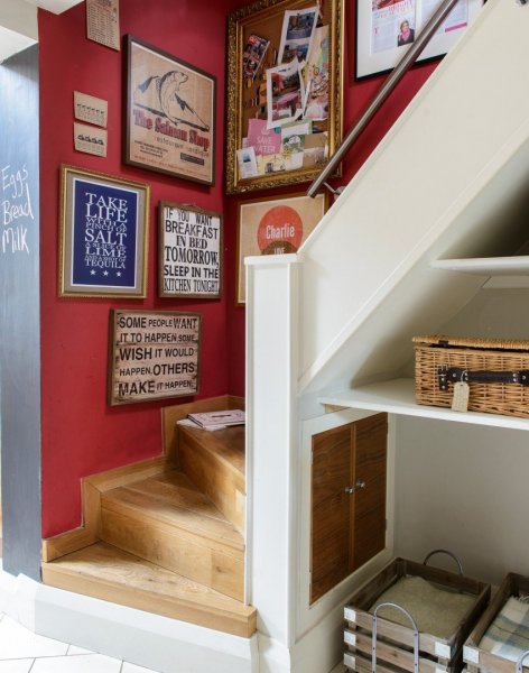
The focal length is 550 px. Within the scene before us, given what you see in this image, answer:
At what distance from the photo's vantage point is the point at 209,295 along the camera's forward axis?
8.71ft

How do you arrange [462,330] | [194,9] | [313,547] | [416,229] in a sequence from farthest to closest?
[194,9]
[462,330]
[313,547]
[416,229]

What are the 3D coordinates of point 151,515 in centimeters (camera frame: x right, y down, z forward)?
(-42, 67, 205)

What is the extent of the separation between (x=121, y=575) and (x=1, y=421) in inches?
30.4

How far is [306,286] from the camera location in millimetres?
1618

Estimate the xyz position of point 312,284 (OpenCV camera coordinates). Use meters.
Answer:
(0.14, -0.15, 1.61)

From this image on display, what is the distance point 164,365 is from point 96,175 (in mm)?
847

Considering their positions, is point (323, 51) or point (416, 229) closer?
point (416, 229)

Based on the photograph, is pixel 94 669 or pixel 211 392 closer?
pixel 94 669

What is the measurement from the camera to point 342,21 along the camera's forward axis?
2295 mm

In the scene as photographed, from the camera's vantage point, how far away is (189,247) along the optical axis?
8.37 ft

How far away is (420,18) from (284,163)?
0.77 m

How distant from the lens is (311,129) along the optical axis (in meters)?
2.40

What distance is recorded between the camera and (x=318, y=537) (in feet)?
5.80

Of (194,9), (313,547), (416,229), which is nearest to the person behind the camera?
(416,229)

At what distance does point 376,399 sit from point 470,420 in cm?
32

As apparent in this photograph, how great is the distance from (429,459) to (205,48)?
211 cm

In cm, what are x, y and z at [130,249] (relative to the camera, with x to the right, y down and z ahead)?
(-56, -36, 228)

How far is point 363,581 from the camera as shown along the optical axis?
2025mm

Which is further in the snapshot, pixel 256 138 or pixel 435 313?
pixel 256 138

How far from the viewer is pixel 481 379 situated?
1433mm

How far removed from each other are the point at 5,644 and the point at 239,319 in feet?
5.36

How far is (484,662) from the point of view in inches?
59.7
